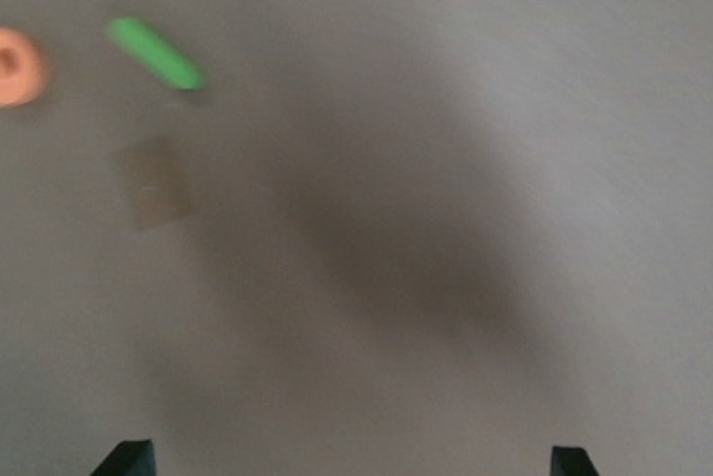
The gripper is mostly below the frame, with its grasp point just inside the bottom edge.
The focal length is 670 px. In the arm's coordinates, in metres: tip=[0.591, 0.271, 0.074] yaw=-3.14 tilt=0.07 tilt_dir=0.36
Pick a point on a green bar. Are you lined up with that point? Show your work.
Green bar: pixel (134, 39)
Going straight down, the gripper lands at: (385, 350)
Error right in the image ≈ -0.084 m
Error up in the image ≈ 0.111 m
Image right, in the arm's axes = (cos(yaw), sin(yaw)) = (cos(-3.14), sin(-3.14)) = (-1.000, -0.002)
Image up, in the arm's axes = (-sin(yaw), cos(yaw)) = (0.002, -1.000)
Move = error right × image right + error up × image up = -0.084 × (-1.000, -0.002) + 0.111 × (0.002, -1.000) = (0.084, -0.111) m
Target = tip + move = (0.591, 0.271) + (0.084, -0.111) = (0.675, 0.160) m
Distance to move = √(0.084² + (-0.111)²) = 0.139 m
Lined up (within 0.02 m)? 0.139 ≥ 0.02, so no
